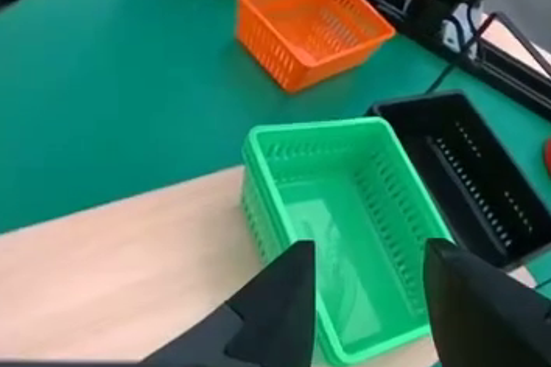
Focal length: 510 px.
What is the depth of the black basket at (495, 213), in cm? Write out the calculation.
Physical size ≈ 16.0 cm
Edge pixels: (412, 98), (525, 258)
Apparent size = sqrt((525 - 412)^2 + (258 - 98)^2) = 196 px
Depth = focal length * physical size / apparent size = 510 * 16.0 / 196 = 41.6 cm
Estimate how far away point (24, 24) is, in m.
0.427
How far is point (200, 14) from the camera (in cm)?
52.5
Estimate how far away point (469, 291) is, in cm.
8.0
